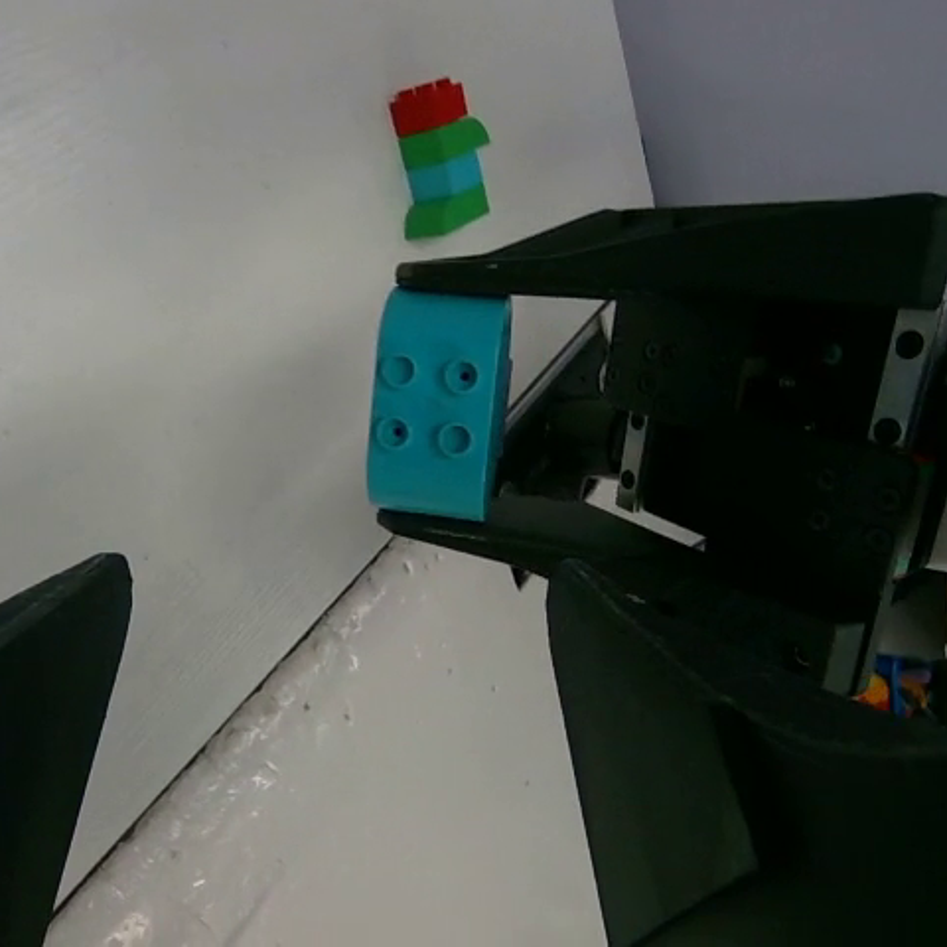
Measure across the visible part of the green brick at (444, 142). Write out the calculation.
True size ~ 5.1 cm
Edges: (403, 156), (484, 130)
Size in the image = sqrt((484 - 403)**2 + (156 - 130)**2) = 85 px
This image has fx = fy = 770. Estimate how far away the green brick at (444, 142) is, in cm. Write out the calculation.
Distance = focal length * true size / size in the image = 770 * 5.1 / 85 = 46.2 cm
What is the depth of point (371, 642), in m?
0.49
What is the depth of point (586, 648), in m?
0.12
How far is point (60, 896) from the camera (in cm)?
35.8
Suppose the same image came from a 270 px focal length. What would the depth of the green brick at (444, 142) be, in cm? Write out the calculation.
Distance = focal length * true size / size in the image = 270 * 5.1 / 85 = 16.2 cm
